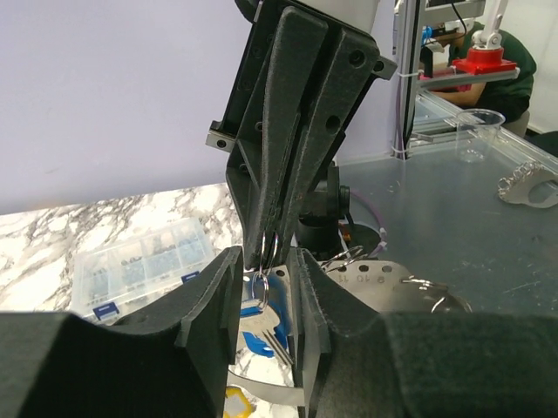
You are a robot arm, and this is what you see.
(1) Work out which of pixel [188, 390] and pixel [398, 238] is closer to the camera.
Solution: pixel [188, 390]
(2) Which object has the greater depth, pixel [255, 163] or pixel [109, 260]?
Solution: pixel [109, 260]
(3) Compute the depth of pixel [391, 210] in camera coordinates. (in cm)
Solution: 62.9 centimeters
